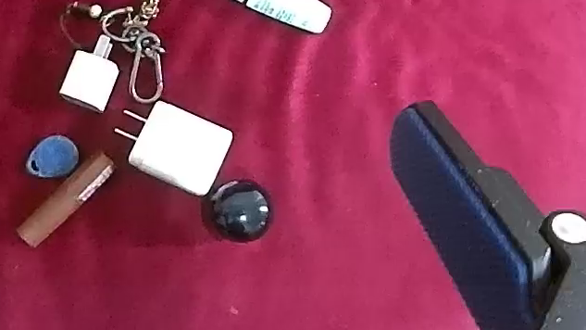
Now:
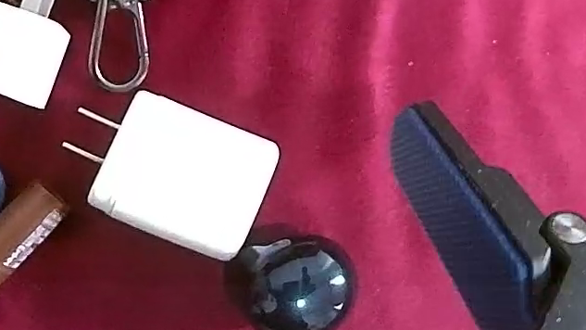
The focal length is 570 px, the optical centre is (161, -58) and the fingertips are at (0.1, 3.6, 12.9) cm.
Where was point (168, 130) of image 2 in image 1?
[172, 120]
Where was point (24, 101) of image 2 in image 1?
[93, 106]
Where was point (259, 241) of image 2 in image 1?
[219, 183]
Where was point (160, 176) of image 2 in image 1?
[168, 144]
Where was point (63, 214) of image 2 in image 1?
[113, 169]
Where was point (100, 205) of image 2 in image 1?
[135, 164]
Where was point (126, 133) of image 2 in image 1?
[149, 124]
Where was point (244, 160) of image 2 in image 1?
[215, 141]
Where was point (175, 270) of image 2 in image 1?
[174, 200]
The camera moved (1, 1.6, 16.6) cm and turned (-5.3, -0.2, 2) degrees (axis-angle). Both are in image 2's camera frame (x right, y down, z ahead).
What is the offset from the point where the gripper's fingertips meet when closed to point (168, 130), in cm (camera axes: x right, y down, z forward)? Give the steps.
Same point in image 1: (172, 120)
Lens distortion: small
Without the rotation = (172, 120) rotated by (5.3, 0.2, -2) degrees = (179, 63)
Disparity in y = 63 - 130 = -67 px
Pixels from centre = 63 - (-58) = 121 px
Depth = (focal length * move down - pixels from centre * move ahead) / disparity = (570 * 1.6 - 121 * 16.6) / (-67) = (912 - 2008.6) / (-67) = -1096.6 / (-67) = 16.4 cm
Right of the camera ≈ 0.2 cm
Down from the camera ≈ 5.6 cm
From the fingertips = (right, down, depth) - fingertips = (0.2, 5.6, 16.4) - (0.1, 3.6, 12.9) = (0.1, 2.0, 3.5) cm
Between the fingers? no
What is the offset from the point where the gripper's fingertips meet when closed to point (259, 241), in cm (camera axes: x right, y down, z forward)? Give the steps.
Same point in image 1: (219, 183)
Lens distortion: significant, but it mostly cancels in the depth
Without the rotation = (219, 183) rotated by (5.3, 0.2, -2) degrees = (226, 121)
Disparity in y = 121 - 241 = -120 px
Pixels from centre = 121 - (-58) = 179 px
Depth = (focal length * move down - pixels from centre * move ahead) / disparity = (570 * 1.6 - 179 * 16.6) / (-120) = (912 - 2971.4) / (-120) = -2059.4 / (-120) = 17.2 cm
Right of the camera ≈ 3.3 cm
Down from the camera ≈ 10.1 cm
From the fingertips = (right, down, depth) - fingertips = (3.3, 10.1, 17.2) - (0.1, 3.6, 12.9) = (3.2, 6.5, 4.3) cm
Between the fingers? no
